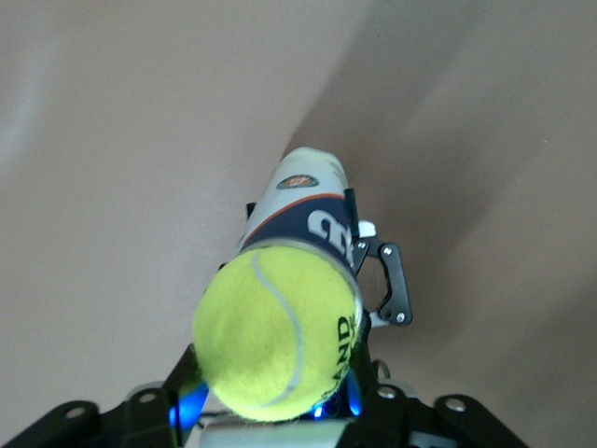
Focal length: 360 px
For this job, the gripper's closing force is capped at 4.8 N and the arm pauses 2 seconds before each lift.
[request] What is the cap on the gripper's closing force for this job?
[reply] The closing force is capped at 4.8 N.
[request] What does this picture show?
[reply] It shows a yellow-green tennis ball in front of a white and navy cylindrical container, at a black robotic gripper over a plain pale surface.
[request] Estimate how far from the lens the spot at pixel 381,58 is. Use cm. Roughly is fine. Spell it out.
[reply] Thirty-two centimetres.
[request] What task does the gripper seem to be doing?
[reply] It seems to be gripping or handling the cylinder and the tennis ball.
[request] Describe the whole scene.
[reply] A bright yellow-green tennis ball with black lettering is in front of a white and navy cylinder with an orange-red stripe. Black gripper parts with blue lights are along the bottom and beside the cylinder. The background is a plain greyish surface with soft shadows.
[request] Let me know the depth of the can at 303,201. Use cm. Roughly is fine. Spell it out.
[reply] Twenty centimetres.
